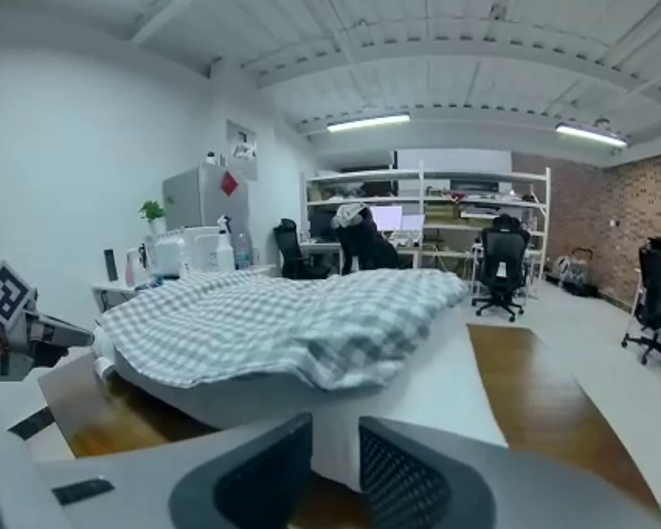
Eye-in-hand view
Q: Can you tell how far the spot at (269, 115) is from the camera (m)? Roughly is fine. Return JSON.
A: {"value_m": 2.8}
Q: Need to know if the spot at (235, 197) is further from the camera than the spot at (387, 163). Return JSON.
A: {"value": false}
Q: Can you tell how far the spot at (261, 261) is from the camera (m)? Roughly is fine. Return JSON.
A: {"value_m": 2.8}
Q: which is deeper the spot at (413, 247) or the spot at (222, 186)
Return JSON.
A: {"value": "spot at (413, 247)"}
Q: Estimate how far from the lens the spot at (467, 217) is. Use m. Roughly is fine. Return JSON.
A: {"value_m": 3.2}
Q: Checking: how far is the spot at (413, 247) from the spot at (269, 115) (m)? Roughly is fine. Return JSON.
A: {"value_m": 2.4}
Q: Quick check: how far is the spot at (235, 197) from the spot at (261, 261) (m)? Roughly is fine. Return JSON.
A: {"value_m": 1.0}
